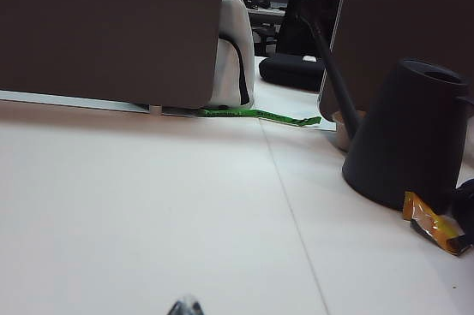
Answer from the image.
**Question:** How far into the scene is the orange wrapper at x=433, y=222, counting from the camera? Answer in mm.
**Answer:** About 454 millimeters.

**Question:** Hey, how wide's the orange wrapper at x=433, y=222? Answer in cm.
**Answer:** About 3.2 centimeters.

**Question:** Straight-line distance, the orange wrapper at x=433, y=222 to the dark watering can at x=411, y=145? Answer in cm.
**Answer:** About 9.5 centimeters.

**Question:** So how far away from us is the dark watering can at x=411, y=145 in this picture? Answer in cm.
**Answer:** About 47.9 centimeters.

